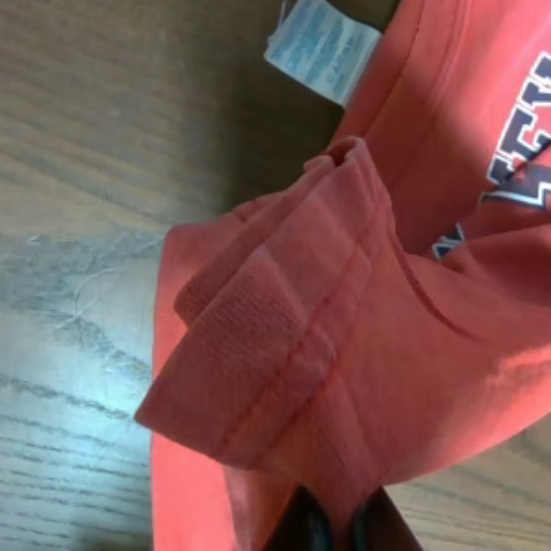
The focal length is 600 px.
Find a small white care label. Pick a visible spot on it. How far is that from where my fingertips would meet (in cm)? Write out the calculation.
Where the fingertips would meet: pixel (335, 509), depth ≈ 9.5 cm
Small white care label: pixel (323, 43), depth ≈ 23.7 cm
Forward = object depth - fingertip depth = 23.7 - 9.5 = 14.2 cm
Right of the fingertips ≈ -0.7 cm
Down from the fingertips ≈ -13.6 cm
Straight-line distance = sqrt(forward^2 + right^2 + down^2) = sqrt(14.2^2 + (-0.7)^2 + (-13.6)^2) = 19.7 cm
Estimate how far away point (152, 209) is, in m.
0.234
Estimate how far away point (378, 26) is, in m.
0.241
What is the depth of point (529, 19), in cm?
24.2
